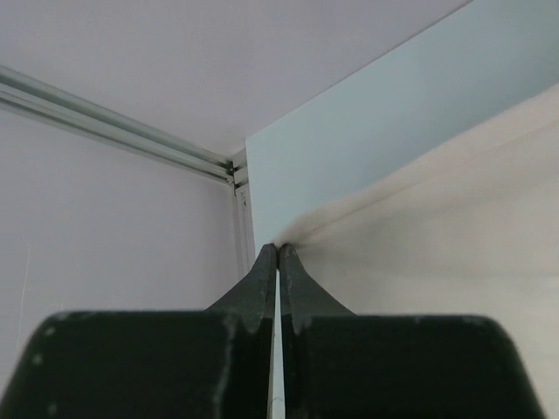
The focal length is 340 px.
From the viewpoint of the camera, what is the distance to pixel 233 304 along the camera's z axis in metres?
0.08

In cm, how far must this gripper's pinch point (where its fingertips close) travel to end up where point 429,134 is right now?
24.5

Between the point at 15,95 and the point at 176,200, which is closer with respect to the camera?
the point at 15,95

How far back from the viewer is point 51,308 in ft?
1.09

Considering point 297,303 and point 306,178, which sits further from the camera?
point 306,178

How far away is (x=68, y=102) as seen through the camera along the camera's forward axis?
38.6 cm

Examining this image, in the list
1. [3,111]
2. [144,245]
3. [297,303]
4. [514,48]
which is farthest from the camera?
[144,245]

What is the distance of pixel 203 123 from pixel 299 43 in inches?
6.98

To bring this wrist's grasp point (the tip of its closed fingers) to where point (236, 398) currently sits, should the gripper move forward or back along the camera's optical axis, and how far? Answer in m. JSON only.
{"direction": "back", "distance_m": 0.109}

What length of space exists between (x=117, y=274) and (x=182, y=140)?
0.21 m

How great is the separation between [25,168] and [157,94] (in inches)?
6.31

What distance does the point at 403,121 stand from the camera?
0.35 m

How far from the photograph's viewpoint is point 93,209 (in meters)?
0.39

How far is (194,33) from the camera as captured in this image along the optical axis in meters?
0.33

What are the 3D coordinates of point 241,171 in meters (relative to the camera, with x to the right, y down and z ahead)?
(-0.064, -0.064, 0.538)

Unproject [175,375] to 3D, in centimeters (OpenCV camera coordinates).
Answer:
(-1.0, 1.5, 3.1)

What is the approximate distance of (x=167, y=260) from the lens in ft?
1.48

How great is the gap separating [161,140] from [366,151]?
0.28 metres

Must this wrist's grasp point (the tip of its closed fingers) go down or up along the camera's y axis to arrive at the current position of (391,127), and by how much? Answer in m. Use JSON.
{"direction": "up", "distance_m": 0.106}

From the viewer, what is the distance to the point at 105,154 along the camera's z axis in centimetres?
42.5

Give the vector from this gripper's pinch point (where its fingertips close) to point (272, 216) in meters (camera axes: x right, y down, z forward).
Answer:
(-0.011, -0.012, 0.297)

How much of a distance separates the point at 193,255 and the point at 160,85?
22.9 centimetres

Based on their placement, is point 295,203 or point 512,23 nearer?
point 512,23

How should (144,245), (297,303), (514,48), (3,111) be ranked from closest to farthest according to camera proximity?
(297,303), (514,48), (3,111), (144,245)

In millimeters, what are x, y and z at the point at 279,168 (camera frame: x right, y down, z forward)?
(-5, -59, 457)

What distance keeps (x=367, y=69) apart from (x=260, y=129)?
0.564 feet

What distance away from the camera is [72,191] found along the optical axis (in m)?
0.38
